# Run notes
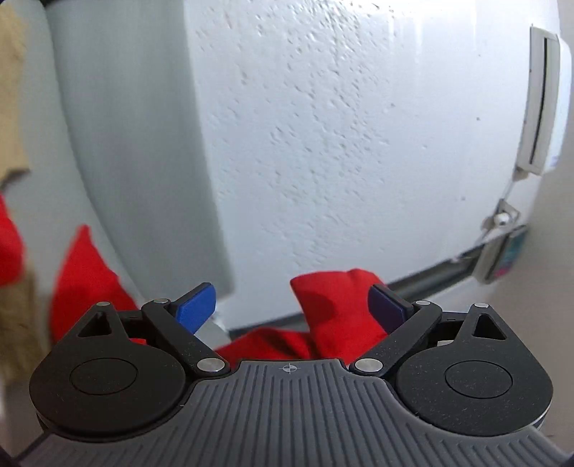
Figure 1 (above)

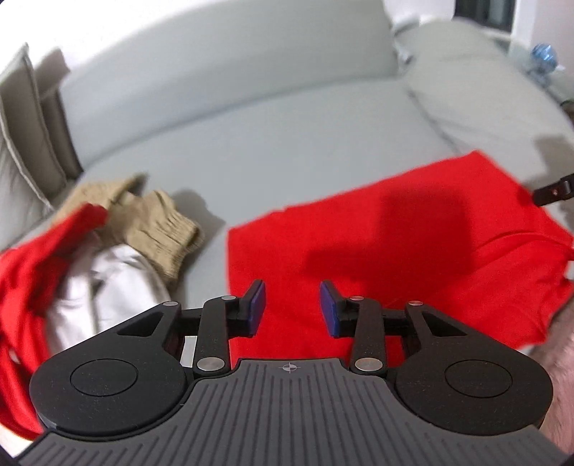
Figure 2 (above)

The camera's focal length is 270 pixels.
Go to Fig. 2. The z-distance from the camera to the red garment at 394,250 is 26.4cm.
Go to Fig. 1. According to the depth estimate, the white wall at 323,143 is 70.9cm from the camera.
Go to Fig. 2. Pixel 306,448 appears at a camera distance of 3.7cm.
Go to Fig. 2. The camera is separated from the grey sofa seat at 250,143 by 45.3cm.
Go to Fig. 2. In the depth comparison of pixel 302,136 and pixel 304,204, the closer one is pixel 304,204.
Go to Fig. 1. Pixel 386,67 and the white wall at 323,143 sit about 30.2cm from each other.
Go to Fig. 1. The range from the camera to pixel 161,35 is 35.1cm.
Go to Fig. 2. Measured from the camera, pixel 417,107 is 47.1cm away.
